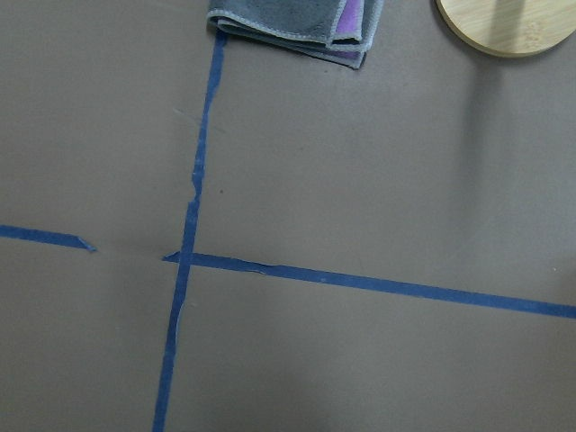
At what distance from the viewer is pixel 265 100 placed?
342mm

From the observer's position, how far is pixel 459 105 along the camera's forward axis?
34.0 cm

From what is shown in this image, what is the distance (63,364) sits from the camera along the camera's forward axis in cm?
33.8

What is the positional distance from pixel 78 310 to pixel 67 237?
0.061 meters

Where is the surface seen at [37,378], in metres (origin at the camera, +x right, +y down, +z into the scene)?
(-0.205, 0.133, 0.337)

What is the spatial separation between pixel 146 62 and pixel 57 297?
8.12 inches

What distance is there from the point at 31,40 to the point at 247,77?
7.25 inches

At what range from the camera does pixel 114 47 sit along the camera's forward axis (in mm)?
345

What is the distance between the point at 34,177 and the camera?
1.124ft

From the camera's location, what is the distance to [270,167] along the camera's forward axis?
0.340 meters

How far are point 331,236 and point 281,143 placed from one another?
86mm

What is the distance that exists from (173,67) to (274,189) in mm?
131

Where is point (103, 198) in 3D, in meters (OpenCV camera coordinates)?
(-0.153, -0.013, 0.341)

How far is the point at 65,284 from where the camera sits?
1.114 ft

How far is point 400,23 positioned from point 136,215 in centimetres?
26.8

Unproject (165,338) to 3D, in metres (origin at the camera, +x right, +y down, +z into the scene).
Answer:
(-0.100, 0.101, 0.337)

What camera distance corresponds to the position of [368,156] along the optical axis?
0.339 meters

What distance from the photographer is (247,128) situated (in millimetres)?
341
